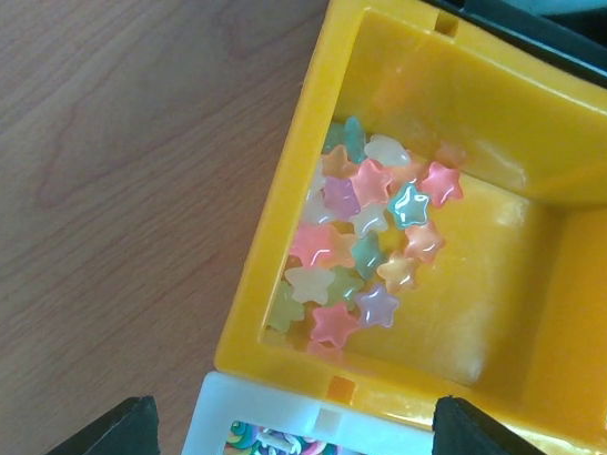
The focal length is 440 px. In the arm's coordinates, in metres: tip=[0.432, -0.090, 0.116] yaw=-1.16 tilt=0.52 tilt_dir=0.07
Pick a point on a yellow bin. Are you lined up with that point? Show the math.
Yellow bin: pixel (518, 326)
Where the gripper would land: (280, 397)
Offset right in the image ≈ 0.133 m
Offset up in the image ≈ 0.012 m
Image right, in the arm's axes = (cos(yaw), sin(yaw)) = (cos(-1.16), sin(-1.16)) = (0.399, -0.917)
Image up, in the arm's axes = (-sin(yaw), cos(yaw)) = (0.917, 0.399)
Move = offset right × image right + offset up × image up = 0.133 × (0.399, -0.917) + 0.012 × (0.917, 0.399) = (0.064, -0.117) m
Target = tip + move = (0.432, -0.090) + (0.064, -0.117) = (0.496, -0.207) m
Distance to move = √(0.064² + (-0.117)²) = 0.133 m
Lined up (within 0.02 m)? 0.133 ≥ 0.02, so no
